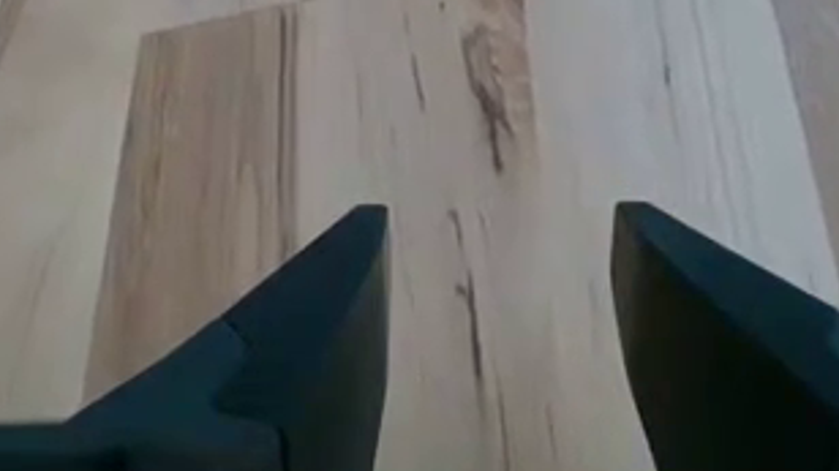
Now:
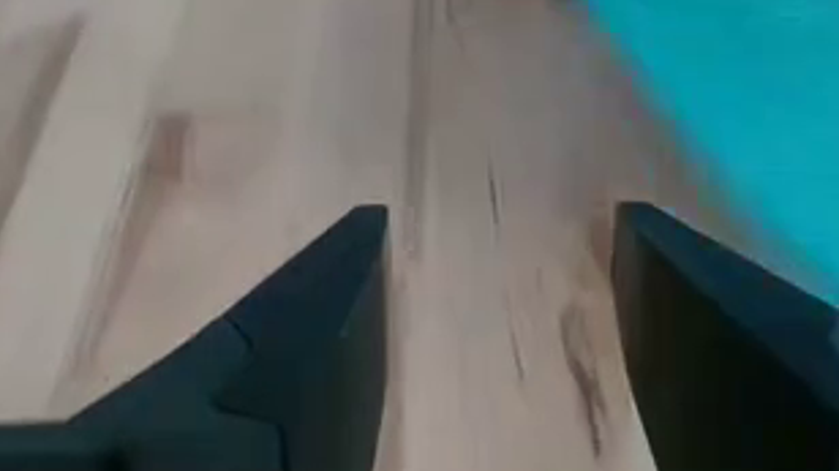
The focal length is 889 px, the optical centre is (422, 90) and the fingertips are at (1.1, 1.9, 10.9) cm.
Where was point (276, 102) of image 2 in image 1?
out of view
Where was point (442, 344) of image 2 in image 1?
[339, 75]
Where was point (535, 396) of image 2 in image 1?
[436, 120]
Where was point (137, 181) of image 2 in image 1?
out of view
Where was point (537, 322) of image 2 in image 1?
[439, 46]
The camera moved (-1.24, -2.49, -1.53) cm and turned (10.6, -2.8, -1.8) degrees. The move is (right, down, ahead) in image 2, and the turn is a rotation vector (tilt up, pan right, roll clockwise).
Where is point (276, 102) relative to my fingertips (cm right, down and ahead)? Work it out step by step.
Same point in image 1: out of view, so can't triangulate
Depth ≈ 25.3 cm
Right of the camera = (x - centre x) · depth / focal length = (276 - 422) · 25.3 / 889 = -4.2 cm
Down from the camera = (y - centre y) · depth / focal length = (102 - 90) · 25.3 / 889 = 0.3 cm
Offset = (right, down, depth) - fingertips = (-4.2, 0.3, 25.3) - (1.1, 1.9, 10.9) = (-5.3, -1.6, 14.4) cm
Would closing now pinch that exact spot? no
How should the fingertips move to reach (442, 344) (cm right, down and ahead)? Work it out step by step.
Same point in image 1: (339, 75)
Lens distortion: small
Without the rotation = (339, 75) rotated by (-10.6, 2.8, 1.8) degrees = (380, 239)
Shift in y = 239 - 344 = -105 px
Pixels from centre = 239 - 90 = 149 px
Depth = (focal length · move down - pixels from centre · move ahead) / shift = (889 · (-2.49) - 149 · (-1.53)) / (-105) = (-2213.61 - (-227.97)) / (-105) = -1985.64 / (-105) = 18.9 cm
Right of the camera = (x - centre x) · depth / focal length = (442 - 422) · 18.9 / 889 = 0.4 cm
Down from the camera = (y - centre y) · depth / focal length = (344 - 90) · 18.9 / 889 = 5.4 cm
Offset = (right, down, depth) - fingertips = (0.4, 5.4, 18.9) - (1.1, 1.9, 10.9) = (-0.7, 3.5, 8.0) cm
Would closing now pinch that exact spot? no
